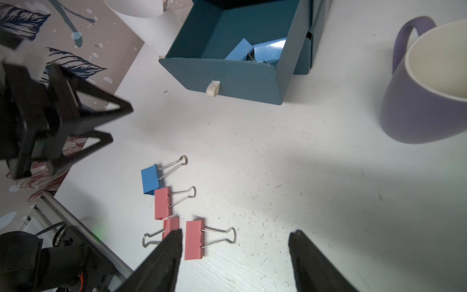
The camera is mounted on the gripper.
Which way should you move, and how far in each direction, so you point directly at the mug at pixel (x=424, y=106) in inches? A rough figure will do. right: 7 inches, up: 2 inches
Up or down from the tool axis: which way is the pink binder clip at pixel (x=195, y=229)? down
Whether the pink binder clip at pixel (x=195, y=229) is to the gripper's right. no
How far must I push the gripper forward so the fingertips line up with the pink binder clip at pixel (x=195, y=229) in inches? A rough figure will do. about 5 inches
